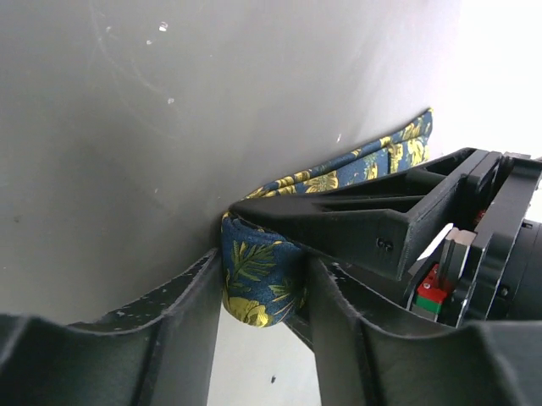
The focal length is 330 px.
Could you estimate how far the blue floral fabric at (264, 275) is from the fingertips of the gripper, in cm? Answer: about 2.1 centimeters
